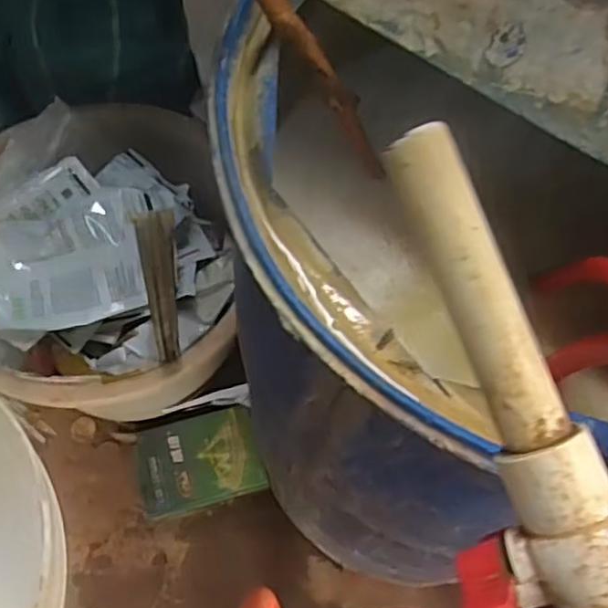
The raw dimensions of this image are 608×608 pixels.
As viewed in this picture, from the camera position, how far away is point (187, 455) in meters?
1.195

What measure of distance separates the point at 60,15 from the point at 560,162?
29.81 inches

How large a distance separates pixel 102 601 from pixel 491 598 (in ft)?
3.571

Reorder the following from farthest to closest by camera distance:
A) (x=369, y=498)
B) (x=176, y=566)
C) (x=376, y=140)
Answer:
(x=176, y=566), (x=376, y=140), (x=369, y=498)

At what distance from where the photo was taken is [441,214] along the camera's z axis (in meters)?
0.248

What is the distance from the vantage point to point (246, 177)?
482mm

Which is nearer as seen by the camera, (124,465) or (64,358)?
(64,358)

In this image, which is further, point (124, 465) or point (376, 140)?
point (124, 465)

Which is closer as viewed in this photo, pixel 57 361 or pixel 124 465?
pixel 57 361

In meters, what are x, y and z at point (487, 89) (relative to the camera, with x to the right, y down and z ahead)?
(0.137, -0.160, 0.514)

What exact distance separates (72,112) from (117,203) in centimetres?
20.8

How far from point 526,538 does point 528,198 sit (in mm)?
470

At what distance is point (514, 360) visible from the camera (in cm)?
24.3

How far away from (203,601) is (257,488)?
0.211m

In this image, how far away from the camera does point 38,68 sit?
3.647 ft

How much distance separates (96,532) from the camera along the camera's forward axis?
3.977 ft

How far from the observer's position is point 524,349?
0.245 metres

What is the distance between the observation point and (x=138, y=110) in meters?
1.116

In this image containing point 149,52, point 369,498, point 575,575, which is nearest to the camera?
point 575,575

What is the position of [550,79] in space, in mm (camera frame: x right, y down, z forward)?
(183, -166, 510)

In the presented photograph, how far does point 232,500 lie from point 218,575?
0.126m

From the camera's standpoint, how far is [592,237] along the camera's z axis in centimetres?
61.1

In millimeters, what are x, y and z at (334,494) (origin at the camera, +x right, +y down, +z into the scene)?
(30, 186, 668)
